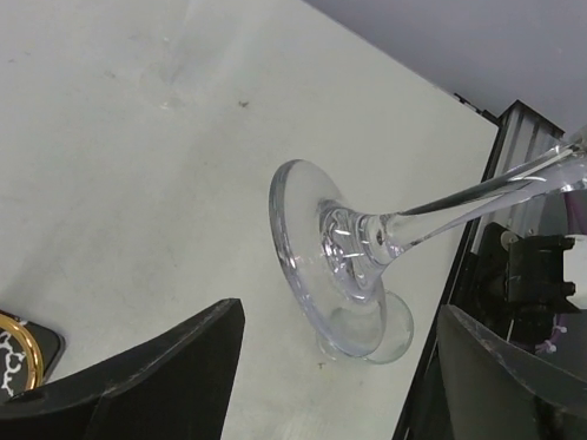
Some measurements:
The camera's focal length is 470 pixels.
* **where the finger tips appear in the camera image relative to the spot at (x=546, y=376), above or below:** Above.
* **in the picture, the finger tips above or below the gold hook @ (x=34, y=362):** Above.
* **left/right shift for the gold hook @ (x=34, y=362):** 27.1 cm to the left.
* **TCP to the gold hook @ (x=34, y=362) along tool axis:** 9.6 cm.
